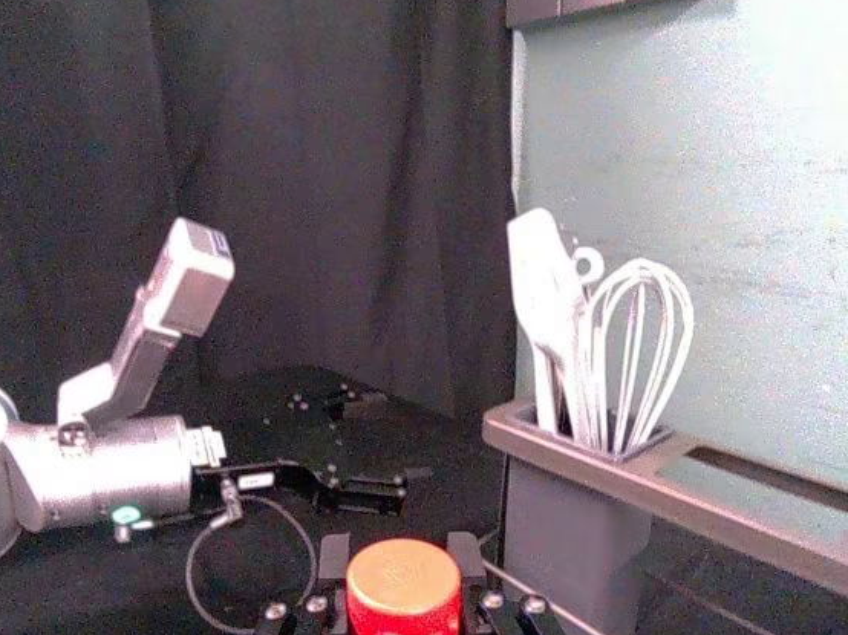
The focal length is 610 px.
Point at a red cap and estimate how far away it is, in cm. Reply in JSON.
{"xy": [404, 582], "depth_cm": 13.3}
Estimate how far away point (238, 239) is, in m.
0.79
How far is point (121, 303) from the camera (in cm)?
73.8
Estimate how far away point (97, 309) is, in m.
0.73
